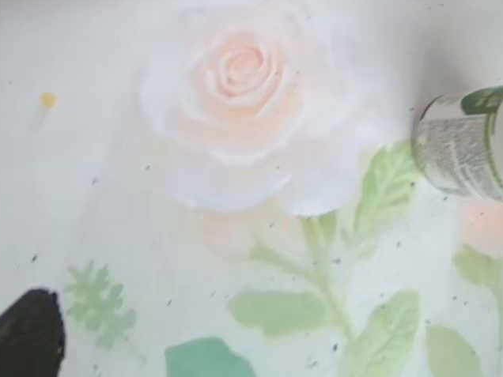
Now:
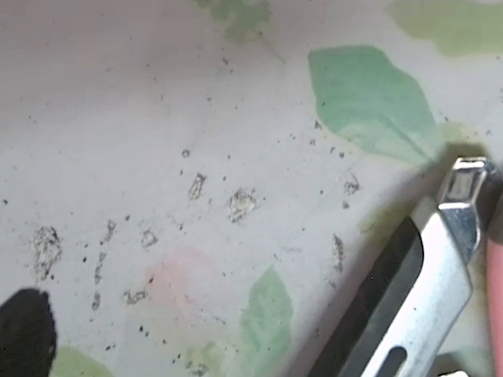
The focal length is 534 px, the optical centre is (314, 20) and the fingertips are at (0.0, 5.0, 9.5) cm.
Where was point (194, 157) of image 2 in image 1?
out of view
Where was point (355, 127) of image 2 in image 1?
out of view
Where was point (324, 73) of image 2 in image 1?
[178, 366]
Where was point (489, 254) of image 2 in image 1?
out of view
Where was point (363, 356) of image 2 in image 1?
out of view
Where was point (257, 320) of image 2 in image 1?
out of view
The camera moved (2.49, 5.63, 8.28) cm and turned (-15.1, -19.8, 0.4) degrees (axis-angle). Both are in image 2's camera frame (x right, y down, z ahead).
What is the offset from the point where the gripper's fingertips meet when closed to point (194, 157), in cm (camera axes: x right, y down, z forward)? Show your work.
Same point in image 1: out of view, so can't triangulate
Estimated depth ≈ 18.1 cm
Right of the camera ≈ -4.0 cm
Down from the camera ≈ 4.4 cm
Offset = (right, down, depth) - fingertips = (-4.0, 4.4, 18.1) - (0.0, 5.0, 9.5) = (-4.0, -0.6, 8.6) cm
If I closed now, would that point be between the fingertips? no
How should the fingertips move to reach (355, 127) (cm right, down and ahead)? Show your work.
Same point in image 1: out of view, so can't triangulate
Estimated depth ≈ 17.9 cm
Right of the camera ≈ 1.4 cm
Down from the camera ≈ 3.4 cm
Offset = (right, down, depth) - fingertips = (1.4, 3.4, 17.9) - (0.0, 5.0, 9.5) = (1.4, -1.6, 8.4) cm
If I closed now, would that point be between the fingertips? no
